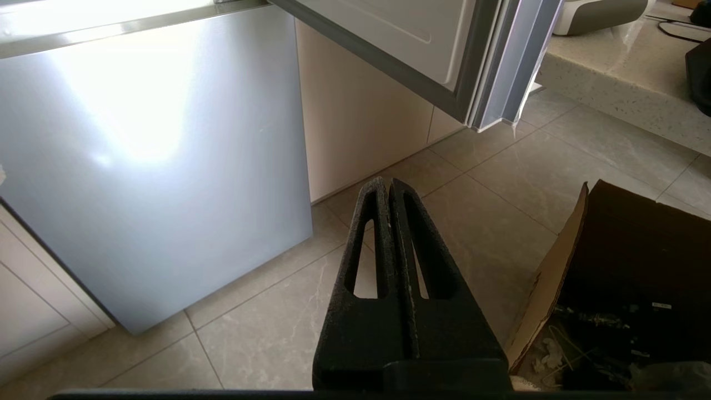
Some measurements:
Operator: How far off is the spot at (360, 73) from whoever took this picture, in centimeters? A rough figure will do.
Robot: The spot at (360, 73) sits about 107 centimeters away.
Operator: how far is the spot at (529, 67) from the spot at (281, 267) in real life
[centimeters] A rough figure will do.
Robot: ~100 centimeters
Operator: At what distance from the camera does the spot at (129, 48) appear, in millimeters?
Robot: The spot at (129, 48) sits about 612 millimeters away.
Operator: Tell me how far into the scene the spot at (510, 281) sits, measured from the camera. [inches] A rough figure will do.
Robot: Around 46 inches.
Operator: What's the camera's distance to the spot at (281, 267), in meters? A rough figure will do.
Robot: Close to 1.19 meters.
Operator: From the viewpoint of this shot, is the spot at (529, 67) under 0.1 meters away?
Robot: no
